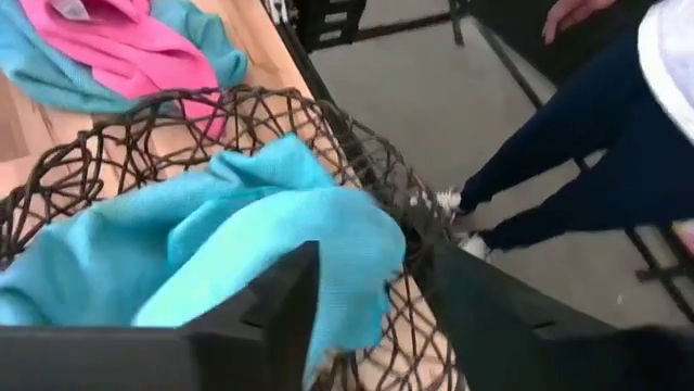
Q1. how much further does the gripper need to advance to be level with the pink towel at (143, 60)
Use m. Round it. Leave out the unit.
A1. 0.26

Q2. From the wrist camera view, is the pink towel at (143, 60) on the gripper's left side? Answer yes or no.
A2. yes

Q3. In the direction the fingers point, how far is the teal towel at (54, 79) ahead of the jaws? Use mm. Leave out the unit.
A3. 243

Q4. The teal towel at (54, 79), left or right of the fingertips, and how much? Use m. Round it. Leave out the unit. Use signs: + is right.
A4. -0.28

